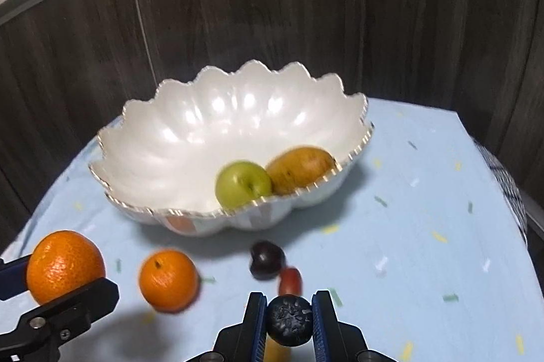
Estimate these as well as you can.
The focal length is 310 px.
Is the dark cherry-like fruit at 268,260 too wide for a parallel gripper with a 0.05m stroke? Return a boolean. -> False
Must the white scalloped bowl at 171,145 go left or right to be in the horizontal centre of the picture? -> right
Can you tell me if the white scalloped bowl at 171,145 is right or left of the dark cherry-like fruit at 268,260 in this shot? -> left
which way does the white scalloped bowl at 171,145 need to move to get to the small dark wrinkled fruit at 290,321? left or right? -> right
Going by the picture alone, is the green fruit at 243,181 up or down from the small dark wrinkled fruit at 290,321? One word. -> up
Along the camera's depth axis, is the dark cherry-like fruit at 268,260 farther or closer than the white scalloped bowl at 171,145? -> closer
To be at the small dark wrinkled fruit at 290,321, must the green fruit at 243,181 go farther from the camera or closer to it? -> closer
